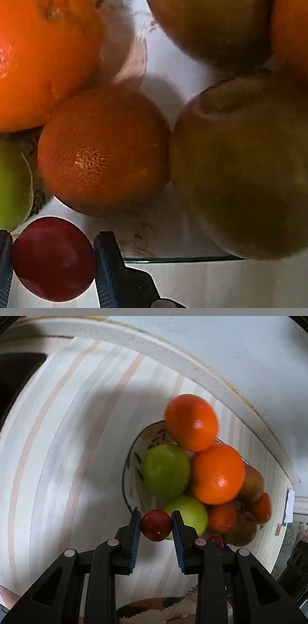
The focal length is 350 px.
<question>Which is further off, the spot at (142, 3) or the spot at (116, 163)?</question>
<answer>The spot at (142, 3)</answer>
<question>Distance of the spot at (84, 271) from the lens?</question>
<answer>11.1 centimetres</answer>
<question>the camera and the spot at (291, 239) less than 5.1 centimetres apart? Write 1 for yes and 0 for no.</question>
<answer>0</answer>
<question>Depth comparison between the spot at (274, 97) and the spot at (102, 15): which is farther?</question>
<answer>The spot at (102, 15)</answer>
